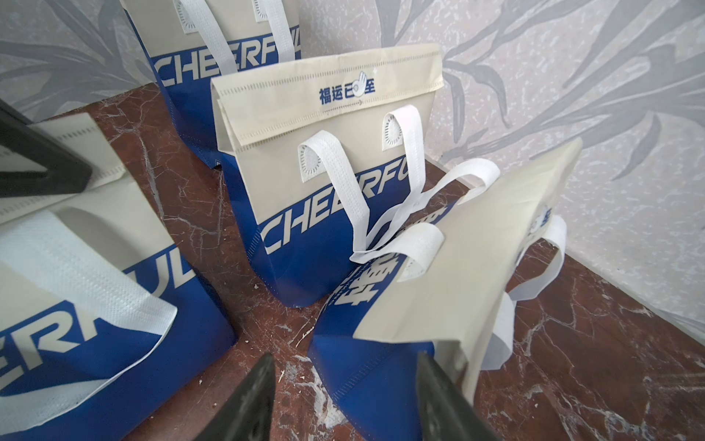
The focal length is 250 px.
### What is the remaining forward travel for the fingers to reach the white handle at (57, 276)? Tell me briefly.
The approach depth from the fingertips to the white handle at (57, 276) is about 3.7cm.

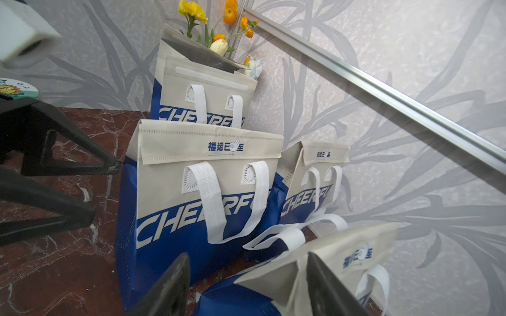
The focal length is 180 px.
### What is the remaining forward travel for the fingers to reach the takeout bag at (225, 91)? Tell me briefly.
The approach depth from the fingertips to the takeout bag at (225, 91) is about 33.5cm.

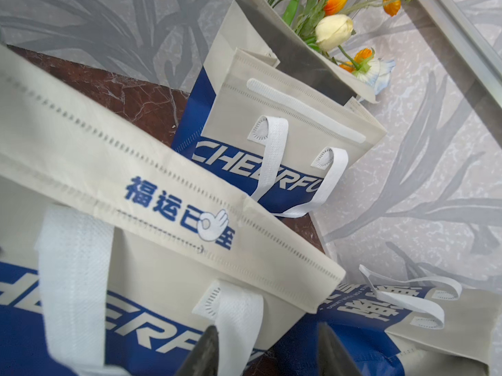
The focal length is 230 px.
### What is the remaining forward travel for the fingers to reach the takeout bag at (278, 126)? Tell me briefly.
The approach depth from the fingertips to the takeout bag at (278, 126) is about 16.8cm.

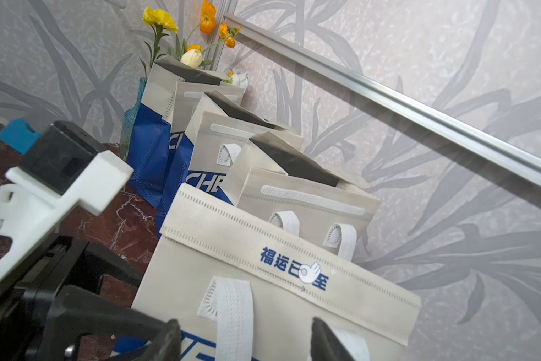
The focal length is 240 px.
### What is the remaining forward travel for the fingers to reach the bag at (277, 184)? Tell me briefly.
The approach depth from the fingertips to the bag at (277, 184) is about 16.7cm.

